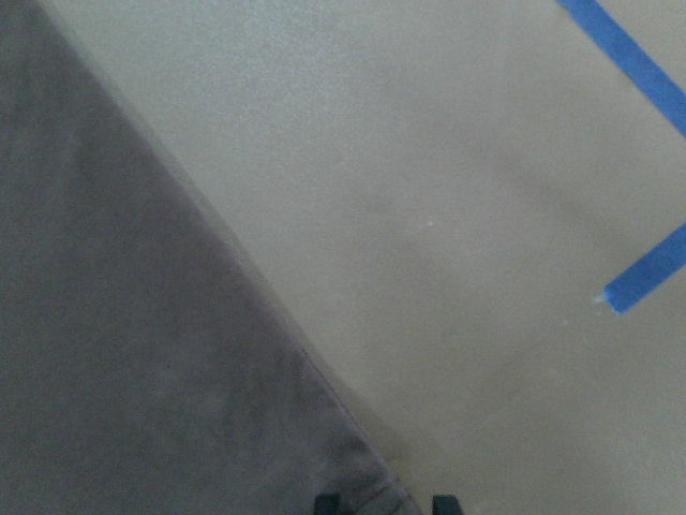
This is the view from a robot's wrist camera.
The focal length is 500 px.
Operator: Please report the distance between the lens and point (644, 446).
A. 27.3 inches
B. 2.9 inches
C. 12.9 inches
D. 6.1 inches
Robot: D
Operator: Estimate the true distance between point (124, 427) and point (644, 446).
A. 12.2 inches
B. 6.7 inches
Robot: B
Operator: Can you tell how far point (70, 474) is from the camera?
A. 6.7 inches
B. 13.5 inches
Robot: A
